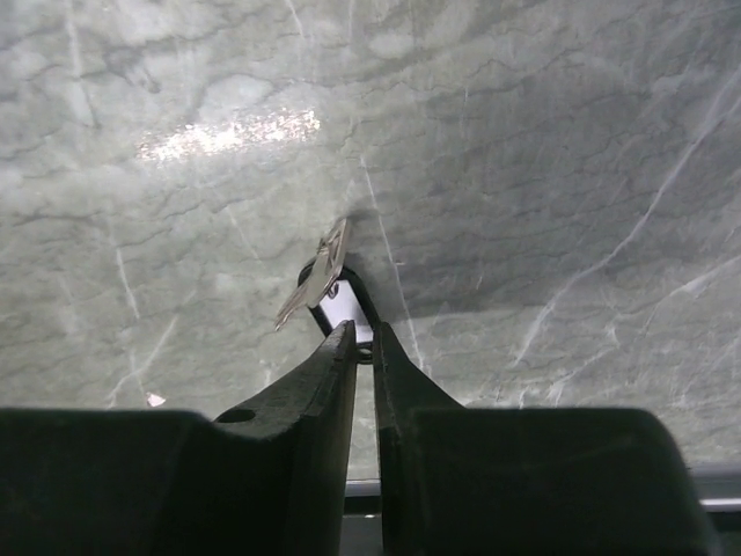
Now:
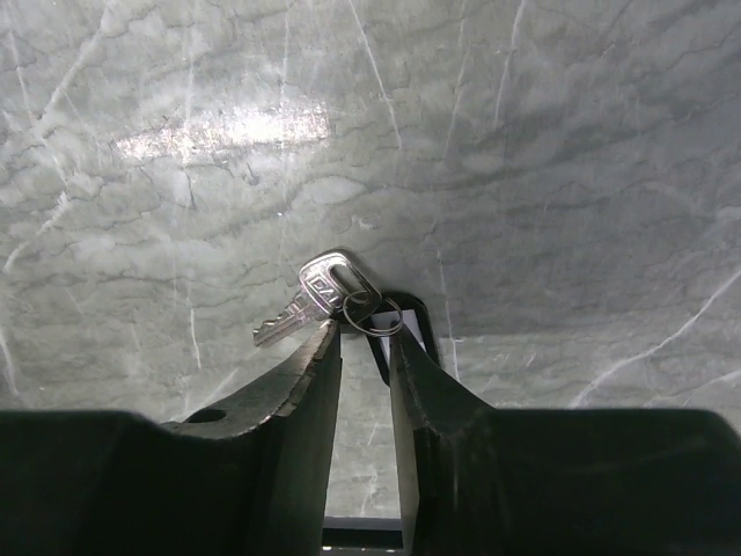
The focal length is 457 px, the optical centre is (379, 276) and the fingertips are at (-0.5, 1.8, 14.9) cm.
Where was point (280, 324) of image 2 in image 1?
[212, 259]
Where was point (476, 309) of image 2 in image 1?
[412, 224]
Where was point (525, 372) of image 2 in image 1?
[475, 296]
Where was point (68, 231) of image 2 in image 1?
out of view
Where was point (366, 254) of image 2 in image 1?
[287, 167]
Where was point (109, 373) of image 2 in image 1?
[47, 332]
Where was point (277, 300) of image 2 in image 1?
[203, 231]
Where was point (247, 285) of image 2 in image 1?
[169, 215]
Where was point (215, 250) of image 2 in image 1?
[130, 176]
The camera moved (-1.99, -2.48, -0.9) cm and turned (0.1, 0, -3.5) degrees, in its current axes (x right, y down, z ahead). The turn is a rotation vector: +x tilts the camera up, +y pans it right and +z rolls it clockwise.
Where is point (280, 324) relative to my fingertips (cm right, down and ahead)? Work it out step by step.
Match in image 1: (212, 259)
Lens distortion: small
With the camera's turn undone = (212, 259) rotated by (-0.1, 0, 3.5) degrees = (213, 250)
Parallax in y = 250 − 324 = -74 px
Pixels from centre = 250 − 276 = -26 px
Depth = (focal length × move down − pixels from centre × move ahead) / parallax = (457 × (-2.48) − (-26) × (-0.9)) / (-74) = (-1133.36 − 23.4) / (-74) = -1156.76 / (-74) = 15.6 cm
Right of the camera = (x − centre x) × depth / focal length = (280 − 379) × 15.6 / 457 = -3.4 cm
Down from the camera = (y − centre y) × depth / focal length = (324 − 276) × 15.6 / 457 = 1.6 cm
Offset = (right, down, depth) − fingertips = (-3.4, 1.6, 15.6) − (-0.5, 1.8, 14.9) = (-2.9, -0.2, 0.7) cm
If I closed now, would that point be between the fingertips? maybe
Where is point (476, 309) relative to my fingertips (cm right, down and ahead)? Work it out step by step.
Match in image 1: (412, 224)
Lens distortion: small
With the camera's turn undone = (412, 224) rotated by (-0.1, 0, 3.5) degrees = (415, 227)
Parallax in y = 227 − 309 = -82 px
Pixels from centre = 227 − 276 = -49 px
Depth = (focal length × move down − pixels from centre × move ahead) / parallax = (457 × (-2.48) − (-49) × (-0.9)) / (-82) = (-1133.36 − 44.1) / (-82) = -1177.46 / (-82) = 14.4 cm
Right of the camera = (x − centre x) × depth / focal length = (476 − 379) × 14.4 / 457 = 3.1 cm
Down from the camera = (y − centre y) × depth / focal length = (309 − 276) × 14.4 / 457 = 1.0 cm
Offset = (right, down, depth) − fingertips = (3.1, 1.0, 14.4) − (-0.5, 1.8, 14.9) = (3.6, -0.8, -0.5) cm
If I closed now, would that point be between the fingertips? maybe
